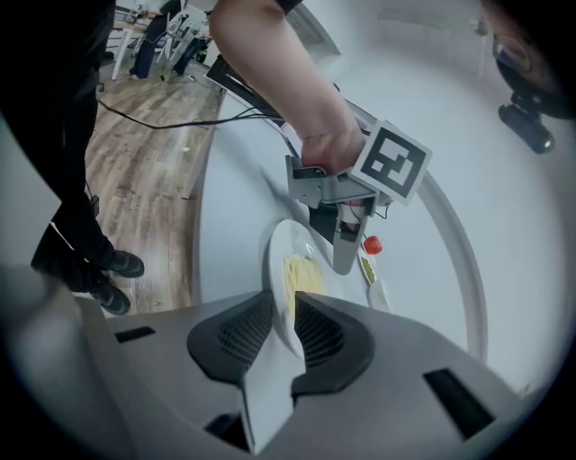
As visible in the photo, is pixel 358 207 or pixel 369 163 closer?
pixel 369 163

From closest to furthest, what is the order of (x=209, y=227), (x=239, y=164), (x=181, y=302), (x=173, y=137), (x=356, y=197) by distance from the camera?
(x=209, y=227), (x=356, y=197), (x=239, y=164), (x=181, y=302), (x=173, y=137)

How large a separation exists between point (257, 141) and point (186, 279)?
791 millimetres

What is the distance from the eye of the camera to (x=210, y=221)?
0.11 meters

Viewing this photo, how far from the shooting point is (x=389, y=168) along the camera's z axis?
0.11 metres

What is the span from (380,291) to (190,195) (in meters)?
1.20

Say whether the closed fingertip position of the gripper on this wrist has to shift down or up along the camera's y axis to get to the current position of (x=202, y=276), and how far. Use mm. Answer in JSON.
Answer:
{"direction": "up", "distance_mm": 19}

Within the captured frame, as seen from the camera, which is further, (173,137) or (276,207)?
(173,137)

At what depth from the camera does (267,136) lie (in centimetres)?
35.9

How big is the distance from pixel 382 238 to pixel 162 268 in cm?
168.4

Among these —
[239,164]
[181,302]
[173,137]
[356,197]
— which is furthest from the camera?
[173,137]

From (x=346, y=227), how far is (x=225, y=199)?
146 millimetres

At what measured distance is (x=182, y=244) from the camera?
0.71 m

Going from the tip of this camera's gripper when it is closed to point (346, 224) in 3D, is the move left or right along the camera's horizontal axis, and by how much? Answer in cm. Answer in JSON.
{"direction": "right", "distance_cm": 8.2}

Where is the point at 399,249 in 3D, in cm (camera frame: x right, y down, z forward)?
(102.0, 20.1, 102.0)

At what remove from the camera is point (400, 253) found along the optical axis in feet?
3.29

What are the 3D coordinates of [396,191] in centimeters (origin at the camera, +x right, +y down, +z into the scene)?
(10.7, -3.5, 10.9)

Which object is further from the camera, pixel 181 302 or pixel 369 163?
pixel 181 302

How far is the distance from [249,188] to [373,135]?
15.5 centimetres

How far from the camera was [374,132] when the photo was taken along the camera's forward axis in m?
0.10

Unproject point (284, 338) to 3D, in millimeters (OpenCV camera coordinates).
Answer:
(-1, 94, 96)

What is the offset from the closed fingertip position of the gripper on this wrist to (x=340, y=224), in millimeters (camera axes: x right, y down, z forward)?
(76, -57, 61)

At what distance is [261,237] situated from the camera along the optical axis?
0.14 m

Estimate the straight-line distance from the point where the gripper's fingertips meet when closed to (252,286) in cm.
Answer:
2.2

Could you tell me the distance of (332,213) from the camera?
208 millimetres

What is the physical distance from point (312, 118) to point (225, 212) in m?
0.14

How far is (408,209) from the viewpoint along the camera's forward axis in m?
0.99
